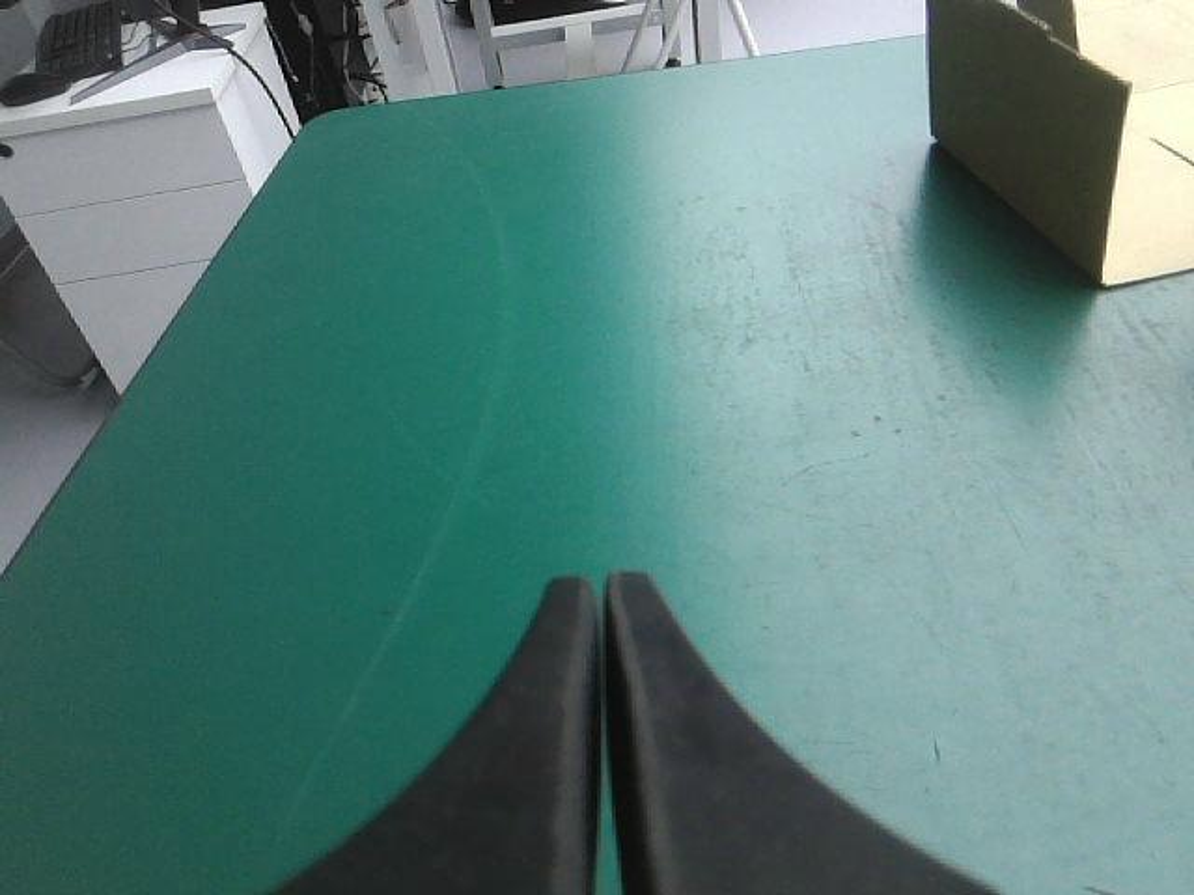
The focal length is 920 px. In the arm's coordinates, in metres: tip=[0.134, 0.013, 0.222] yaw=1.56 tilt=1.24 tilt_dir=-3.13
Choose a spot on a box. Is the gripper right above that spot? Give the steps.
Box: at (1045, 133)
Where the gripper would land: below the image
Gap right in the image ~ 0.217 m
Gap up in the image ~ 0.351 m
Image right, in the arm's axes = (cos(yaw), sin(yaw)) = (cos(1.56), sin(1.56)) = (0.011, 1.000)
Image up, in the arm's axes = (-sin(yaw), cos(yaw)) = (-1.000, 0.011)
Move = gap right * image right + gap up * image up = 0.217 * (0.011, 1.000) + 0.351 * (-1.000, 0.011) = (-0.349, 0.221) m
Target = tip + move = (0.134, 0.013) + (-0.349, 0.221) = (-0.215, 0.234) m
Distance to move = sqrt((-0.349)**2 + 0.221**2) = 0.413 m
Lined up (within 0.02 m)? 0.413 >= 0.02, so no
